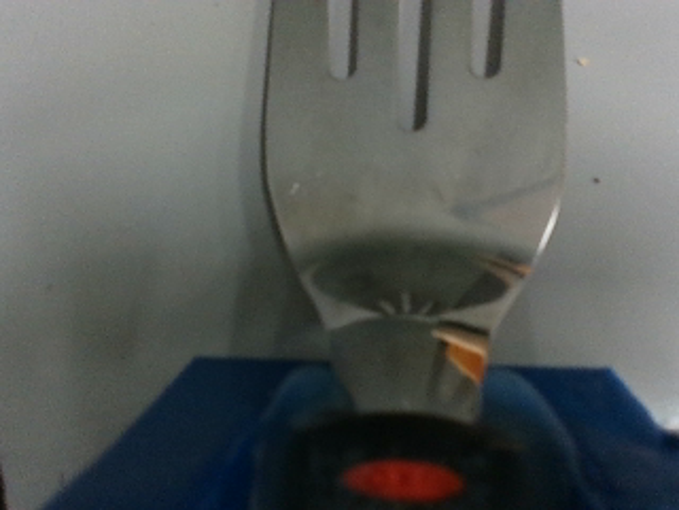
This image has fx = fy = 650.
The camera's distance to pixel (x=41, y=472) comes out to 8.9 cm.
From the viewpoint of this photo, pixel (x=3, y=419) is 9.1 cm away.
Pixel (x=3, y=419) lies at a distance from pixel (x=41, y=472) of about 0.9 cm.
The direct distance between pixel (x=32, y=158) and pixel (x=88, y=413) works out to 4.0 cm.
The range from the camera to pixel (x=32, y=158) is 10.0 cm.
The camera depth at pixel (x=88, y=413) is 9.0 cm.
